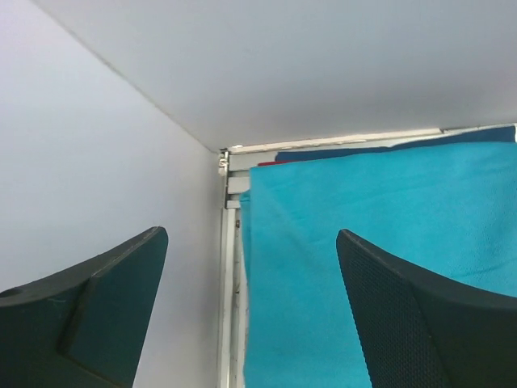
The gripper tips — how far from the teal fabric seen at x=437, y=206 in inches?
About 7.7 inches
